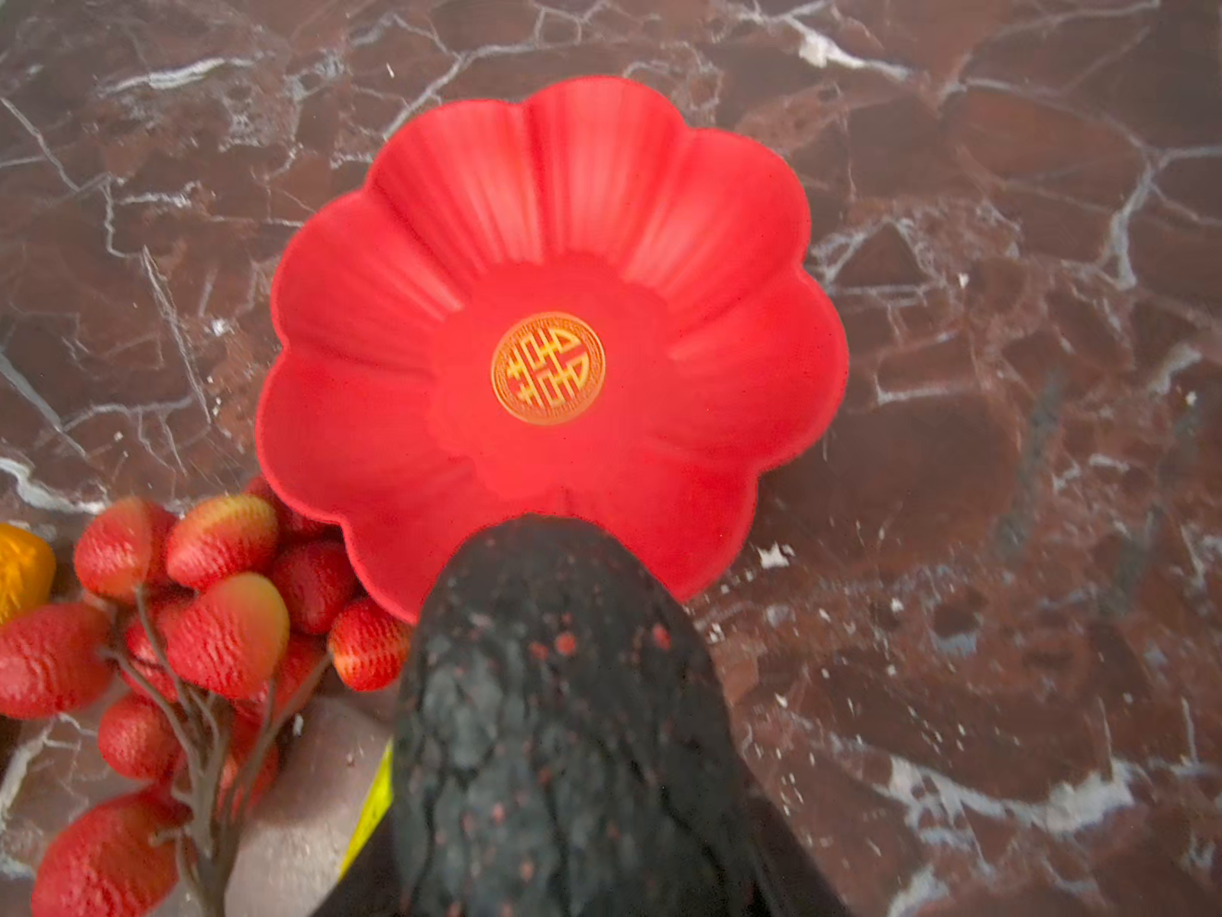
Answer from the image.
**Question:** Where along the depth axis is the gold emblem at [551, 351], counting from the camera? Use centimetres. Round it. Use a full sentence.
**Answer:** From where the picture was taken, the gold emblem at [551, 351] is about 27 centimetres away.

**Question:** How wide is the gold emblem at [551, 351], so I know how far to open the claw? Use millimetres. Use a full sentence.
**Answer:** From the image, the width of the gold emblem at [551, 351] is estimated at 60 millimetres.

